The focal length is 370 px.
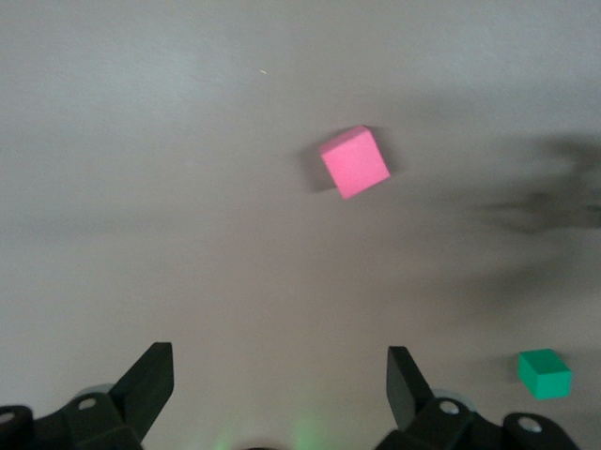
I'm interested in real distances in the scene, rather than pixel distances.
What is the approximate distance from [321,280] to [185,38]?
1.169 feet

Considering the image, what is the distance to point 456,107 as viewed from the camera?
1.456 feet

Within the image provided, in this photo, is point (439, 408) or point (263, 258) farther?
point (263, 258)

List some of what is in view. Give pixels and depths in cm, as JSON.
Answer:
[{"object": "red cube", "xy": [354, 161], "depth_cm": 41.1}, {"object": "green cube", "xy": [544, 371], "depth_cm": 54.4}]

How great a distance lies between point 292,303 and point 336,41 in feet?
1.17

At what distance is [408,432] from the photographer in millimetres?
89

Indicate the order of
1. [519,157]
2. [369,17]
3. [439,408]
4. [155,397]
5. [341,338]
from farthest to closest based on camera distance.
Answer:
1. [341,338]
2. [519,157]
3. [369,17]
4. [155,397]
5. [439,408]

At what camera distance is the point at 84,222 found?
1.636 feet

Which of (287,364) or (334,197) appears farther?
(287,364)

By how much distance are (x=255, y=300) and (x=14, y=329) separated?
383mm

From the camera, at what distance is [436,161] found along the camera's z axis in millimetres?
469

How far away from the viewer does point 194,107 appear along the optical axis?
44.4 centimetres

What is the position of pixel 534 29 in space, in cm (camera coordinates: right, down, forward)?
(26.4, -22.9, 41.3)

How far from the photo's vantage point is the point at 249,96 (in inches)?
17.29

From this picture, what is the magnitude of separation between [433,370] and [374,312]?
156 mm

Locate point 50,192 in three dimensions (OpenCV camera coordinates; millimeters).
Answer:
(-339, -49, 483)

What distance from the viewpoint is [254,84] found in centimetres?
43.5

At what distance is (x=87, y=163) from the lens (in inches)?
18.45
